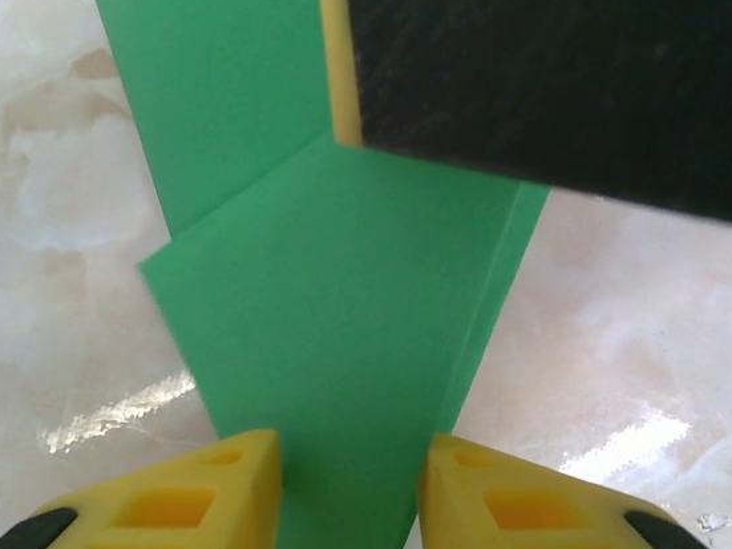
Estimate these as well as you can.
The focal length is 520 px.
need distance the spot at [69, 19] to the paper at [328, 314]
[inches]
Roughly 3.7 inches

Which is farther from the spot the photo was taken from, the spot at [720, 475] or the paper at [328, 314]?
The spot at [720, 475]

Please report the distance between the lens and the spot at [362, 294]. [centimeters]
Roughly 10.2 centimeters

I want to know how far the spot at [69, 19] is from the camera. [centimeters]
Roughly 11.8 centimeters

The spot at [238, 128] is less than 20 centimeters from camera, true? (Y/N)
Y

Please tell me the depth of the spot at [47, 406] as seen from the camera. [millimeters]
Roughly 112 millimeters

